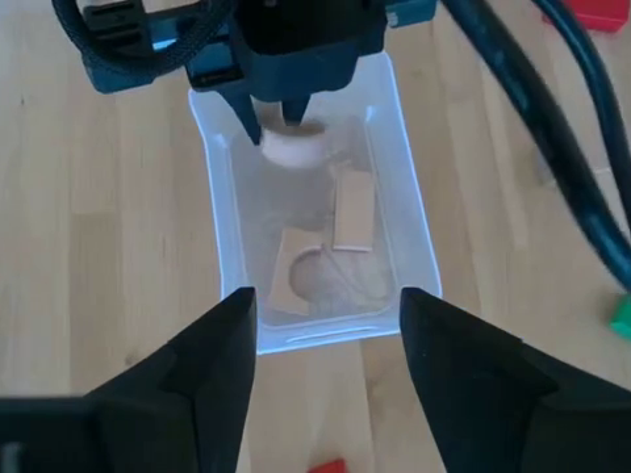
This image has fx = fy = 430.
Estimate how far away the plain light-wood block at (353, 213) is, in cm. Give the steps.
Actual span ≈ 6.3 cm
Edge pixels: (352, 250), (356, 171)
Apparent span = √((356 − 352)² + (250 − 171)²) = 79 px
Distance = focal length × actual span / apparent span = 430 × 6.3 / 79 = 34.3 cm
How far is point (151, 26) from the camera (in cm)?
20.0
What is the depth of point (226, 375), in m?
0.077
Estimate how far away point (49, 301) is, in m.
0.359
